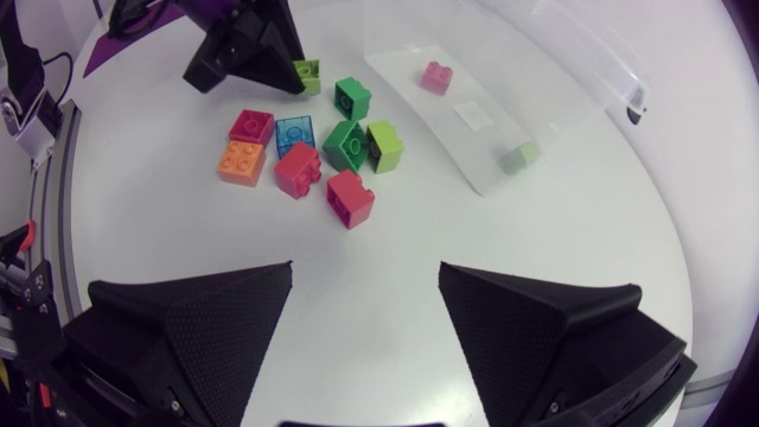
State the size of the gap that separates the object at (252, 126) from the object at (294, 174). About 3.4 cm.
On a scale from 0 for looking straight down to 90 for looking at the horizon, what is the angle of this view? About 25°.
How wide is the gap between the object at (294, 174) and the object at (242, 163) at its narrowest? About 2.0 cm.
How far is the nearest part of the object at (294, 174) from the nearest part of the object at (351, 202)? About 1.5 cm.
